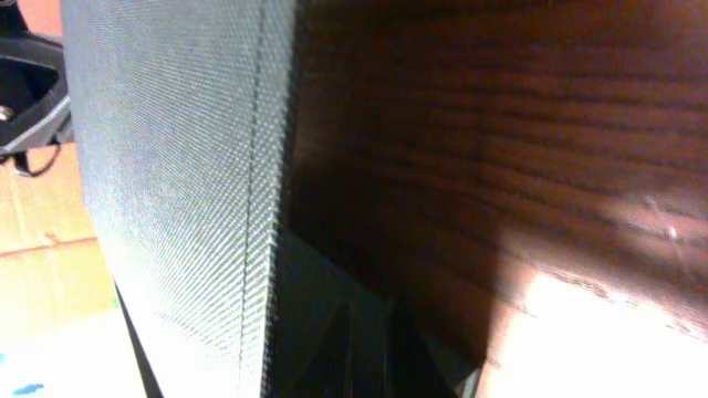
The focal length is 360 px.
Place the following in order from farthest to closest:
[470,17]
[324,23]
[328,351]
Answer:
[324,23], [470,17], [328,351]

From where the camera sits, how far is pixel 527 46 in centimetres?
8.5

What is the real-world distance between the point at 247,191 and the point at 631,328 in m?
0.09

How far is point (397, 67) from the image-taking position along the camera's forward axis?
116 mm

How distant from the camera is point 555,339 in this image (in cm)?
9.6

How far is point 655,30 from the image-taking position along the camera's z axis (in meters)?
0.07

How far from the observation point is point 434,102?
109 millimetres

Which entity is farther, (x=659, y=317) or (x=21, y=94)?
(x=21, y=94)

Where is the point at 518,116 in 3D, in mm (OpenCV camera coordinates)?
(42, -20, 90)

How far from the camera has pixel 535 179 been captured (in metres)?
0.09

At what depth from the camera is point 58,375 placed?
85.8 cm

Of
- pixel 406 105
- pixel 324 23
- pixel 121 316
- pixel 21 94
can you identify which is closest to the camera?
pixel 406 105

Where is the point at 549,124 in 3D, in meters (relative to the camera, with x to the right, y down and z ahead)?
(0.047, -0.018, 0.085)

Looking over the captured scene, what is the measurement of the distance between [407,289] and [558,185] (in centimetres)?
6.9

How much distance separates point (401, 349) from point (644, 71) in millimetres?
73

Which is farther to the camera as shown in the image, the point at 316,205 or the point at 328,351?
the point at 316,205

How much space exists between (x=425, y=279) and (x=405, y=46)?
7.9 centimetres

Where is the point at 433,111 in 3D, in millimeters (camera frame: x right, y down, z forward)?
(25, -26, 110)

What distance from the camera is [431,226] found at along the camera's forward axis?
121 millimetres

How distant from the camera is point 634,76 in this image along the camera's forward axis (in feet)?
0.23

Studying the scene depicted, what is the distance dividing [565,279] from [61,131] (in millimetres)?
255

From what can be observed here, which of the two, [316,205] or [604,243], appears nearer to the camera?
[604,243]
